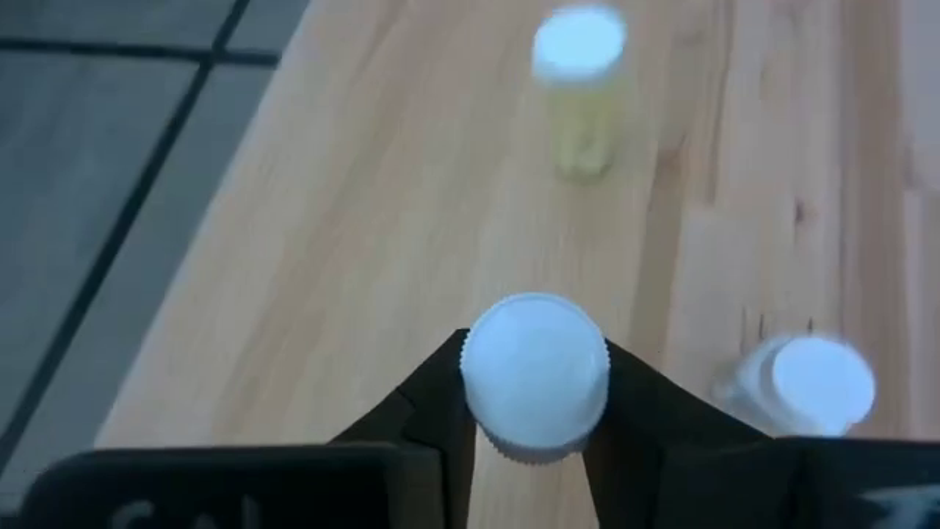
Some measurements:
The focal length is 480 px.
Let's figure out how wide the white cap seen at (533, 357) is. Use cm.
roughly 2.5 centimeters
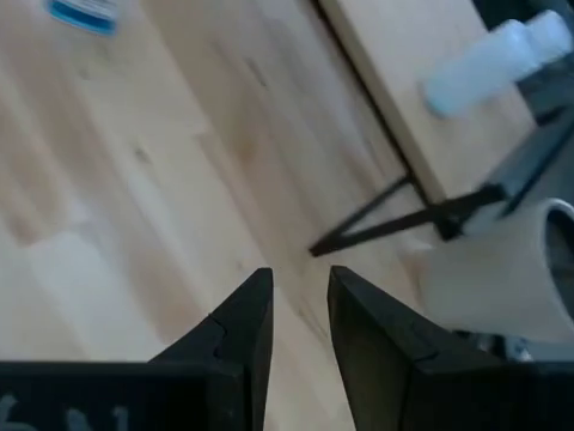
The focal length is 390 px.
Let's figure out how wide the white bottle seen at (519, 47) is. Use cm.
roughly 3.3 centimeters
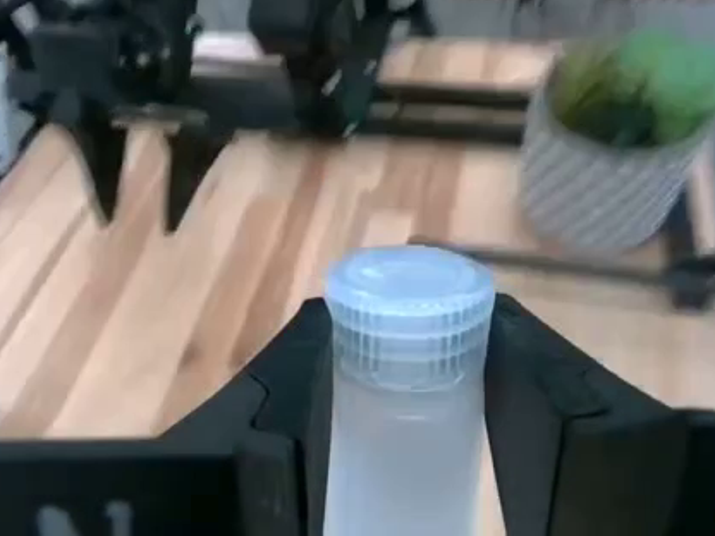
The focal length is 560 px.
Let's figure out how wide the ribbed cap seen at (409, 294) is. Use cm.
roughly 2.6 centimeters
